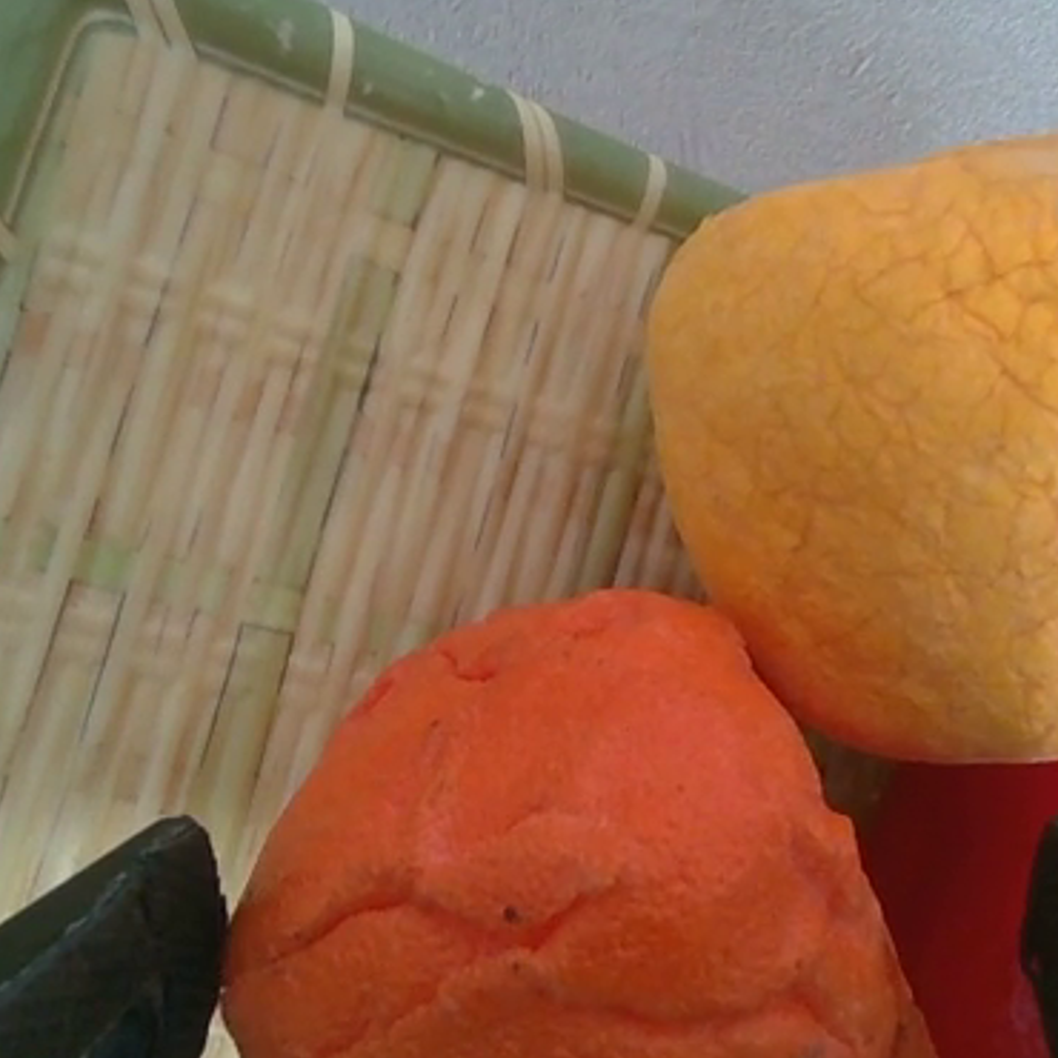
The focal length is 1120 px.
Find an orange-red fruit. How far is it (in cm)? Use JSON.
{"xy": [564, 925], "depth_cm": 7.2}
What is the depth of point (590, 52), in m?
0.14
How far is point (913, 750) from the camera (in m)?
0.10
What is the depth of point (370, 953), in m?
0.08
